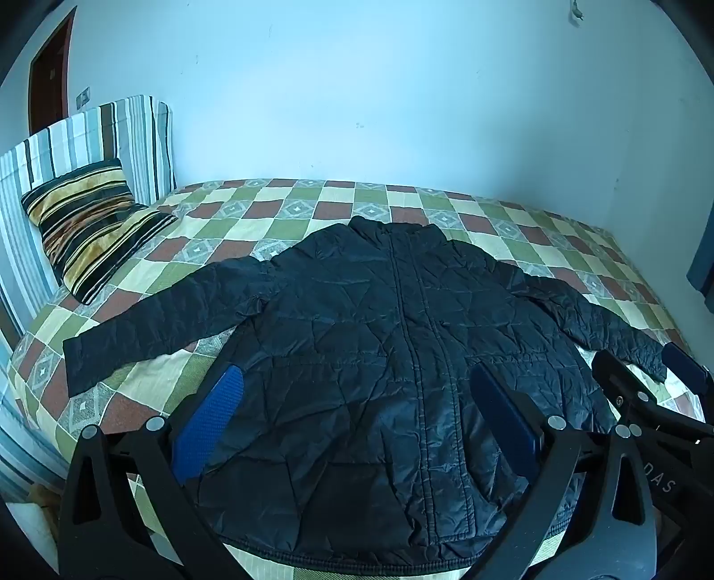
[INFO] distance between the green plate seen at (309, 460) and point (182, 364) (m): Can't see any green plate
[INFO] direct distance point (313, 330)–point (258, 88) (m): 0.895
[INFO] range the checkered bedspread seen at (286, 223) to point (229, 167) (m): 0.520
